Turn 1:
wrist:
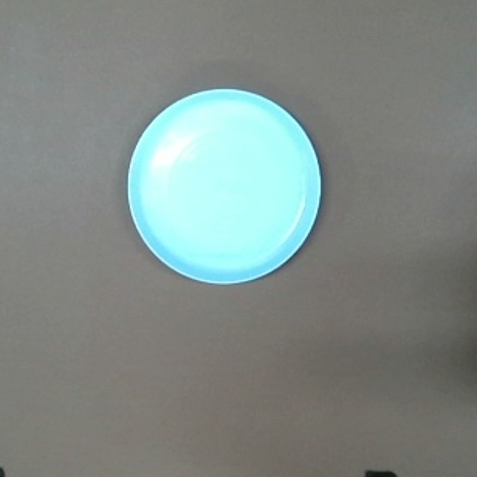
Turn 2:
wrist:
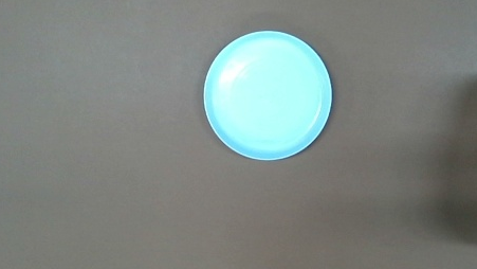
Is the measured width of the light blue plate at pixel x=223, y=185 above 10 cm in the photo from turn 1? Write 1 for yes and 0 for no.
1
